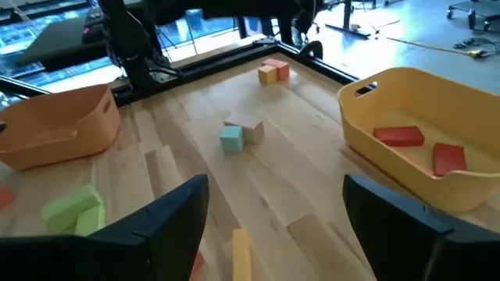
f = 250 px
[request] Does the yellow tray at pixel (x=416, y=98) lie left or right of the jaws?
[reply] right
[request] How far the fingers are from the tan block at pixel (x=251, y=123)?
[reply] 30.5 cm
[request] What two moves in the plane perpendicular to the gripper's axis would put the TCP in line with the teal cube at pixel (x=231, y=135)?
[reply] 4.7 cm left and 7.5 cm down
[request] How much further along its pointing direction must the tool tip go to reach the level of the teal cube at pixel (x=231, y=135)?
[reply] 27.6 cm
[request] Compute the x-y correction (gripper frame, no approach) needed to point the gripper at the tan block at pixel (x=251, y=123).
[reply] 1.7 cm left and 6.3 cm down
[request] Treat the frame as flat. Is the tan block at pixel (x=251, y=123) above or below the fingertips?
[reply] above
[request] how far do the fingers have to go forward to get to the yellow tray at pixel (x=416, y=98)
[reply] 28.8 cm
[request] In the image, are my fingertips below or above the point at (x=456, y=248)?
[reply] above
